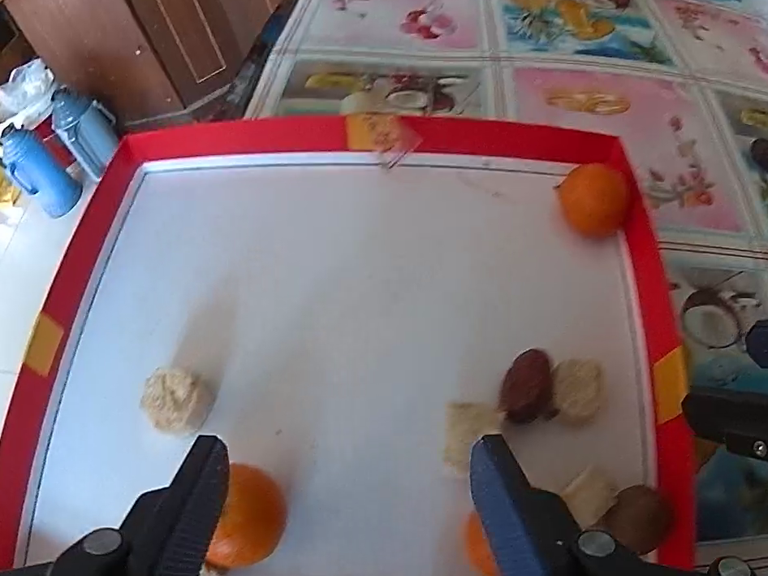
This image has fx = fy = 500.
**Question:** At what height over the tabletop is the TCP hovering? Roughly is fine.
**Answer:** The tips are 2 inches up.

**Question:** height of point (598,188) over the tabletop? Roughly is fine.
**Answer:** Its height is 1 inch.

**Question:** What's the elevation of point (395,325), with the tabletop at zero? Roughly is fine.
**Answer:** Its height is 0 inches.

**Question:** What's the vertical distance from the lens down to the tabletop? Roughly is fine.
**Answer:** It's 7 inches up.

